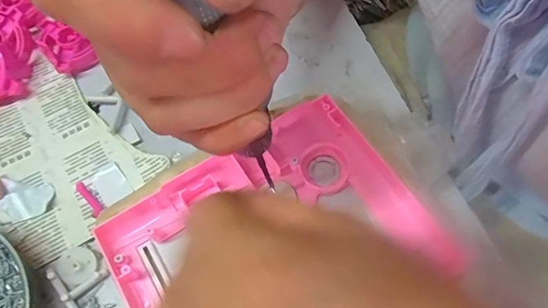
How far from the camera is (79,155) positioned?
0.31 m

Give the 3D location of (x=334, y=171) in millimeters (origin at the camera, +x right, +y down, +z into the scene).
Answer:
(39, 11, 269)

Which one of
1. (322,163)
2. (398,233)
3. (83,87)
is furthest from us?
(83,87)

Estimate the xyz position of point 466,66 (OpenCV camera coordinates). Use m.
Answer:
(0.116, -0.053, 0.254)

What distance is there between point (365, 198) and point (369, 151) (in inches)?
1.21

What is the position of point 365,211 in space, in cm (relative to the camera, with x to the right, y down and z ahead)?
(5.5, 3.5, 25.7)

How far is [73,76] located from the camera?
345 millimetres

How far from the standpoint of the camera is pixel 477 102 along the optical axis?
22.7cm

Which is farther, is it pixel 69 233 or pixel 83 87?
pixel 83 87

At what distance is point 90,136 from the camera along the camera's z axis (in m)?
0.32

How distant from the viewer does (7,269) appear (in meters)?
0.27

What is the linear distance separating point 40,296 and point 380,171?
22.4 cm

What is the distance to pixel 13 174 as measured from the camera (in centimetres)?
31.1

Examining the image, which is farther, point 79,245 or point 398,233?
point 79,245

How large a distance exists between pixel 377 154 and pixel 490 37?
9.4 cm

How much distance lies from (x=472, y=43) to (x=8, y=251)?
1.008ft

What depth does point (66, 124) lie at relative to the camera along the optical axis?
0.33m

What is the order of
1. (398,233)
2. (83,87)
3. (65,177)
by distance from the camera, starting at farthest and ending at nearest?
1. (83,87)
2. (65,177)
3. (398,233)

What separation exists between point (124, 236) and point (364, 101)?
0.19 m

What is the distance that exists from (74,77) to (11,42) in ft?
0.17

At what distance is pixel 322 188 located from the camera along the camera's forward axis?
26.2 cm

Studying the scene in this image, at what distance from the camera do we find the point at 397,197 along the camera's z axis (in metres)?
0.25

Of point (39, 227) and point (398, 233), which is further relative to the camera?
point (39, 227)
